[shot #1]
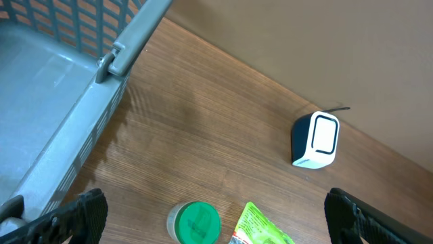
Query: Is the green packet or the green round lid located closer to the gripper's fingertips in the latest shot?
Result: the green round lid
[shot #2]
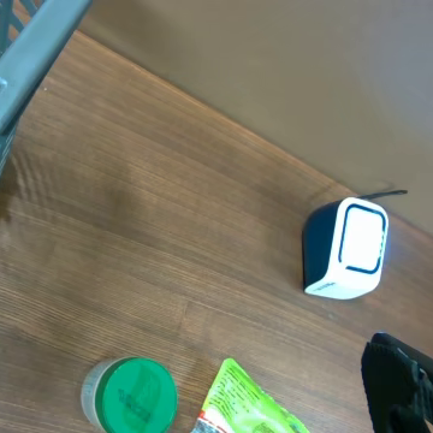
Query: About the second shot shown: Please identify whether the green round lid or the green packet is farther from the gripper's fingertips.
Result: the green packet
